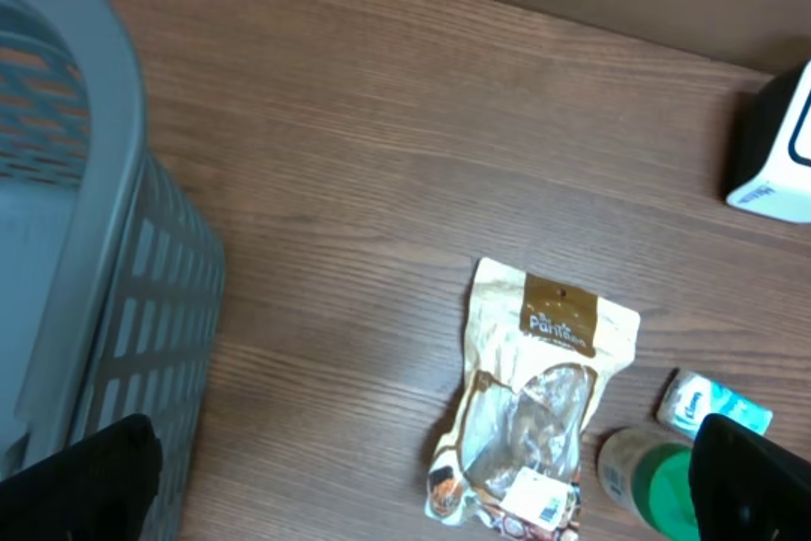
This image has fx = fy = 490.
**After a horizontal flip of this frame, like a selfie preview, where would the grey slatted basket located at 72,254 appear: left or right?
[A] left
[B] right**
[B] right

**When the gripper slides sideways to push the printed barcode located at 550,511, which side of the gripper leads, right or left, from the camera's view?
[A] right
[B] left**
[A] right

